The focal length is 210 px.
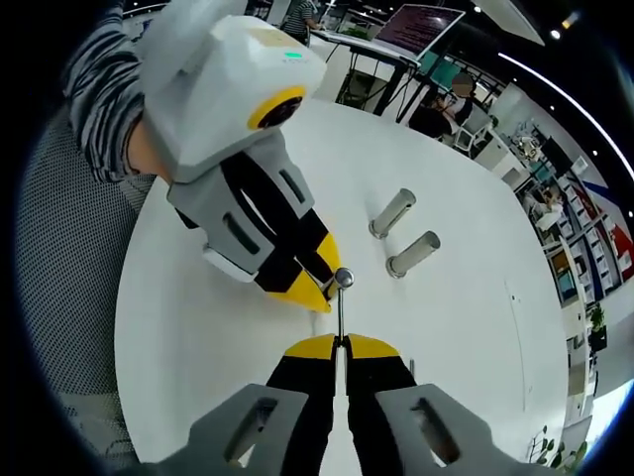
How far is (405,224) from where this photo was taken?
0.875 ft

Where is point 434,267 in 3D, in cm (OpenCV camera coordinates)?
(13.6, 3.2, 24.7)

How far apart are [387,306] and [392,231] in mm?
97

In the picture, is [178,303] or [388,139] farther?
[388,139]

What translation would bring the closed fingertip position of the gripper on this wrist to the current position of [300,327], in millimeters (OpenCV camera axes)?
(-28, 9, 37)

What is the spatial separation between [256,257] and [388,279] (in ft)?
0.49

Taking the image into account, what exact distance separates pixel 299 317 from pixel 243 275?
7.9cm

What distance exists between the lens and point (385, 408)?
45mm

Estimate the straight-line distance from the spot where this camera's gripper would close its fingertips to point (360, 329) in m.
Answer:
0.06

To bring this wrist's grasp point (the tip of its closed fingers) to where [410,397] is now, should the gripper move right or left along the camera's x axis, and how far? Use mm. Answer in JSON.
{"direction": "right", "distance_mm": 21}

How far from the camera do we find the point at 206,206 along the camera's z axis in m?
0.09

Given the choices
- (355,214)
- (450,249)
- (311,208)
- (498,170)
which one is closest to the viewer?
(311,208)

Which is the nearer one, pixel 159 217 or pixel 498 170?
pixel 159 217

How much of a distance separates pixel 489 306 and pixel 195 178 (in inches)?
15.08

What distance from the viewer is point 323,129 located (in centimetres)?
32.8

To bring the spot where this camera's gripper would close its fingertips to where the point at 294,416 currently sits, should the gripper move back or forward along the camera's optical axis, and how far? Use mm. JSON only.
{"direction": "back", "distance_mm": 83}

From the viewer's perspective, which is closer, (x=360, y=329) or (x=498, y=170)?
(x=360, y=329)

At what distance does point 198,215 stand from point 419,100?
2210 mm

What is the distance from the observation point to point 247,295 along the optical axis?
162mm

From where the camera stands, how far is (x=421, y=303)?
0.695 feet

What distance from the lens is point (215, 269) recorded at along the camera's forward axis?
0.16 meters

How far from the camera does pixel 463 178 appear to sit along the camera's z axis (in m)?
0.44

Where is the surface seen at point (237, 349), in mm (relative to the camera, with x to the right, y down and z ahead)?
(-72, 83, 136)

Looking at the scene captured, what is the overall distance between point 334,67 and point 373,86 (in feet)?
1.74

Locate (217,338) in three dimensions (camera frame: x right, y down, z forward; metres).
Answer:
(-0.088, 0.076, 0.135)

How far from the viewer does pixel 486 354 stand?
0.666 ft

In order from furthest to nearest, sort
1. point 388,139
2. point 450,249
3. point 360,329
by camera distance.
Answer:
point 388,139, point 450,249, point 360,329
